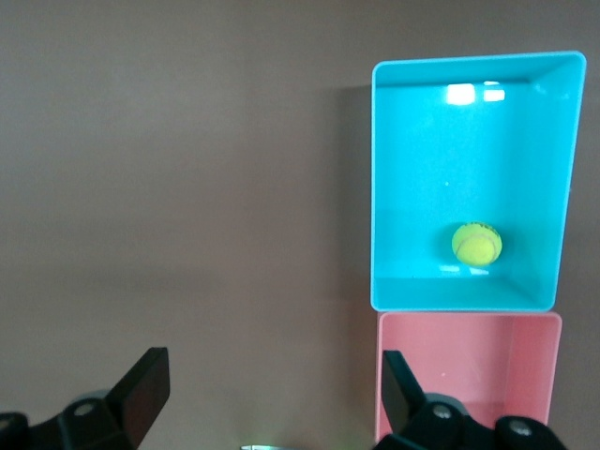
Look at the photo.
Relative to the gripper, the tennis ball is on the right.
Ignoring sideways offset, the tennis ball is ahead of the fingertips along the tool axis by 34 cm.
